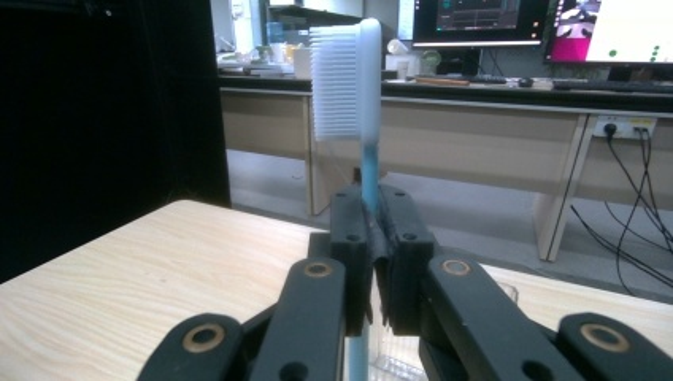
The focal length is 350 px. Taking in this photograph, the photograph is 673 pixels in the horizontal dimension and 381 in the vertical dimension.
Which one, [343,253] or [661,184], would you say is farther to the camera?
[661,184]

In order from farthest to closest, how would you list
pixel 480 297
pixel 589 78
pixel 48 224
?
pixel 589 78 > pixel 48 224 > pixel 480 297

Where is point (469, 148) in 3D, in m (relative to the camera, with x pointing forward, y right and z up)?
(1.492, 0.576, 0.181)

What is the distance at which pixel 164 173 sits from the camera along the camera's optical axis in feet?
4.860

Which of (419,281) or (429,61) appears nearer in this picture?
(419,281)

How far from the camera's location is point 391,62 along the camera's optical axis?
1756mm

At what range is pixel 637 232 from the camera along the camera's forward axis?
173.9 cm

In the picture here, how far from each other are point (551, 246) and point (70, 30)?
6.617ft

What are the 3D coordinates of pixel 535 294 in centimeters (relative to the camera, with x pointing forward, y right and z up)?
(41.6, 24.2, -12.7)

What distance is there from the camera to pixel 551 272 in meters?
1.487

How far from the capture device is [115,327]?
36.9 centimetres

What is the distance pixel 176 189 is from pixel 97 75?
52.5 cm

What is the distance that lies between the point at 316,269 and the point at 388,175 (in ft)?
7.897

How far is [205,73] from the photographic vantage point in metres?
1.291

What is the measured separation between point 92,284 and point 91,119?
1.016m

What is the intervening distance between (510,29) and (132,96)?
5.379ft

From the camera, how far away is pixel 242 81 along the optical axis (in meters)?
1.217

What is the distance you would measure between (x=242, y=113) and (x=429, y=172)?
1029 millimetres

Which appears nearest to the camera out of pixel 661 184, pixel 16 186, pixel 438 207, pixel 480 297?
pixel 480 297

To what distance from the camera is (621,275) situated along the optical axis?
145.8cm

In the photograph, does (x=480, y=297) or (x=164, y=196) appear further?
(x=164, y=196)

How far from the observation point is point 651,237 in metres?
1.706

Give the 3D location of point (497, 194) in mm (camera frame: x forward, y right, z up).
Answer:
(2208, 1036, -27)
